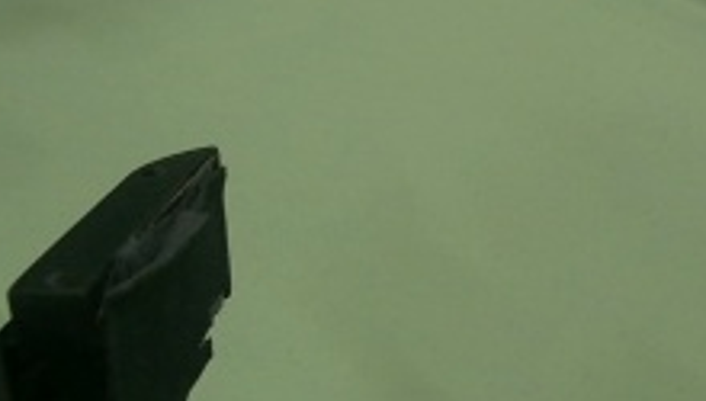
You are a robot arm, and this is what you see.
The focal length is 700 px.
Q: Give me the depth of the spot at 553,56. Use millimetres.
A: around 251mm
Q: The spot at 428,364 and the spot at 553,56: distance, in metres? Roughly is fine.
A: around 0.12m
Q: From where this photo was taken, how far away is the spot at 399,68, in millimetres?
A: around 265mm
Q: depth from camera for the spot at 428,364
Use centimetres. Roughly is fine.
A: around 20cm
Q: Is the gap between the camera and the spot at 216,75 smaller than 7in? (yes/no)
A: no
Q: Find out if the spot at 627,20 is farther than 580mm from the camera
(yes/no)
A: no
